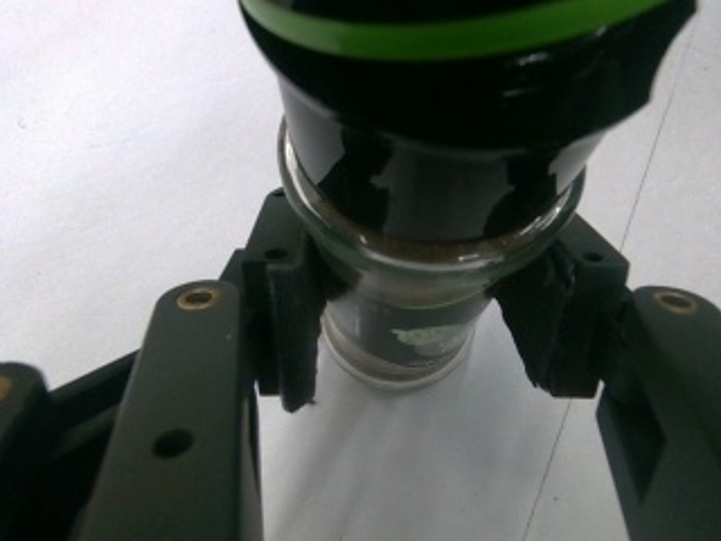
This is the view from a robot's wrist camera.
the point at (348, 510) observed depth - 11.7 cm
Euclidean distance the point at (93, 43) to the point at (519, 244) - 18.9 cm
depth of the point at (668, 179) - 15.6 cm
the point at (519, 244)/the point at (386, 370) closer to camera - The point at (519, 244)
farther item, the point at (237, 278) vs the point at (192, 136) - The point at (192, 136)
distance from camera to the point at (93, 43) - 18.4 cm
